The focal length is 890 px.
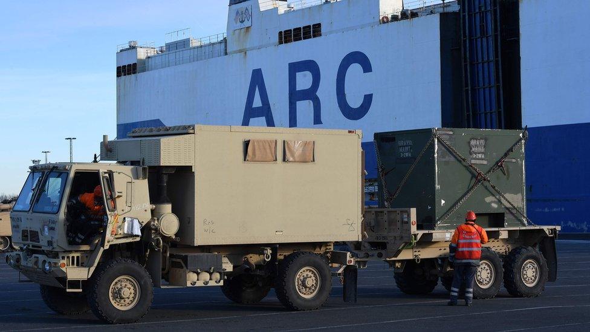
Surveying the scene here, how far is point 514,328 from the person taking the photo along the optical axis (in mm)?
12281

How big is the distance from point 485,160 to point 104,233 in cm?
799

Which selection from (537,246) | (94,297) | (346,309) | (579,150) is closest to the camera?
(94,297)

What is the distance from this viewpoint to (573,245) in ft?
123

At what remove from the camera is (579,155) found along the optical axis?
43.8 meters

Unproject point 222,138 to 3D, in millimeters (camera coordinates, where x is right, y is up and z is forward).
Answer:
(-1140, 429, 13977)

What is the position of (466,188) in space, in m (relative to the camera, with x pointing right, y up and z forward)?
(3.33, -0.45, 17.19)

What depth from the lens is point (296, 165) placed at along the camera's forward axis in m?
14.7

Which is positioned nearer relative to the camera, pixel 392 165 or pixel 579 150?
pixel 392 165

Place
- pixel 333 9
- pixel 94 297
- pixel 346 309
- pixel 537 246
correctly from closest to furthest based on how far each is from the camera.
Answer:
pixel 94 297
pixel 346 309
pixel 537 246
pixel 333 9

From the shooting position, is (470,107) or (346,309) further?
(470,107)

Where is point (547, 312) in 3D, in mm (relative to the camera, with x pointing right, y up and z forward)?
(4027, -2338, 14094)

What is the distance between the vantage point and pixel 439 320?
13.4 meters

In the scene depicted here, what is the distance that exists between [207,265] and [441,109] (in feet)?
127

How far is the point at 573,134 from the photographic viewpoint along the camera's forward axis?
1748 inches

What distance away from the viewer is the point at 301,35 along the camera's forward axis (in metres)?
61.8

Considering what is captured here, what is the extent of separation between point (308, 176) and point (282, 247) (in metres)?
1.29

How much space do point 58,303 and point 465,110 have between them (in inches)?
1490

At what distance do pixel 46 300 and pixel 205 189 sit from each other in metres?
3.19

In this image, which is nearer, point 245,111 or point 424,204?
point 424,204

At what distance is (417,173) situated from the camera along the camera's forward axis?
17.1m

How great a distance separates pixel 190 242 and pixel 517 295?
676cm

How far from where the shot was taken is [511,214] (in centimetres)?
1770
